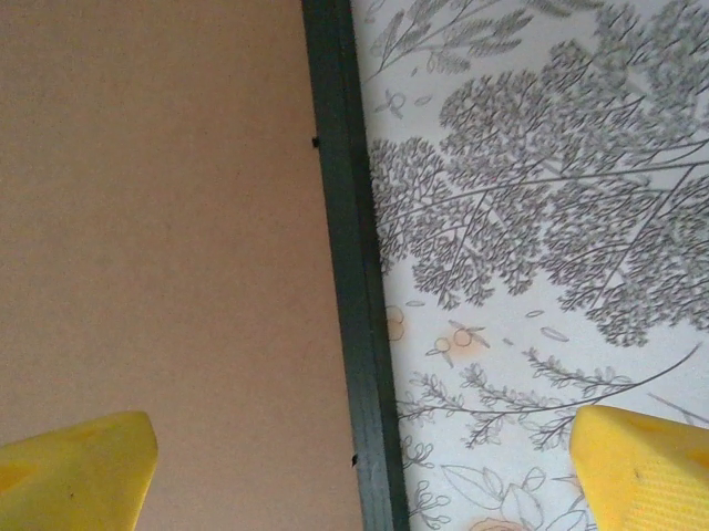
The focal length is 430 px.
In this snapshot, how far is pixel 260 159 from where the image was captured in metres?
0.182

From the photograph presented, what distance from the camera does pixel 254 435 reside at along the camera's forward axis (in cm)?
19.1

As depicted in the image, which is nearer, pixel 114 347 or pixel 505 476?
pixel 505 476

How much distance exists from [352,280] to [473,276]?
0.049 meters

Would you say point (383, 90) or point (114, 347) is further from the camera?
point (114, 347)

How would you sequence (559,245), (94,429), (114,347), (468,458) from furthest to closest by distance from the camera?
(114,347) > (468,458) > (559,245) > (94,429)

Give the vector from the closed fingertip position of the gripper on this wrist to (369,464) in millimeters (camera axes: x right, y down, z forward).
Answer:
(4, 50, 91)

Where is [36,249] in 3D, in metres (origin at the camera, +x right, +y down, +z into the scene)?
(-0.145, -0.007, 0.193)

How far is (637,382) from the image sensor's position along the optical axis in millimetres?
142

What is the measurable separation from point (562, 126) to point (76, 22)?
210 millimetres

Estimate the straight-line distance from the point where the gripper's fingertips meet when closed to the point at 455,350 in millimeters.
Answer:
86

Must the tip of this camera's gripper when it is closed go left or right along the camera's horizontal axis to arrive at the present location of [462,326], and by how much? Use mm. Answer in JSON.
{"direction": "right", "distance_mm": 40}

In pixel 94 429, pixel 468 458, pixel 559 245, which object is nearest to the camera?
pixel 94 429

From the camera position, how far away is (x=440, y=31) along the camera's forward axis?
16.1cm

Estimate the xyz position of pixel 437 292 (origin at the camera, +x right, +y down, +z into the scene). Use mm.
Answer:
(31, 11, 172)

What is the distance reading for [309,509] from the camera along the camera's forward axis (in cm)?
19.3

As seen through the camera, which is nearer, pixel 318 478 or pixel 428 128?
pixel 428 128

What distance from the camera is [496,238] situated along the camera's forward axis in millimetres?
159

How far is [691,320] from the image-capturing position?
13.3cm

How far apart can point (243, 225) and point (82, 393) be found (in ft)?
0.365

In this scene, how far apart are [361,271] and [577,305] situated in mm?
80

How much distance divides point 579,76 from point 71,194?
0.209m

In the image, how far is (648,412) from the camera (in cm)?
14.1

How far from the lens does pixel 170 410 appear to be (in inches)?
7.65

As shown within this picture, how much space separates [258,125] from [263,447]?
14.0cm

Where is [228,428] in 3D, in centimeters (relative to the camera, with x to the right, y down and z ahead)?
(-5.8, 7.3, 19.2)

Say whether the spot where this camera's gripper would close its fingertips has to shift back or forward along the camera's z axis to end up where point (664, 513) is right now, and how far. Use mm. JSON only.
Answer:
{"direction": "back", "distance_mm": 26}
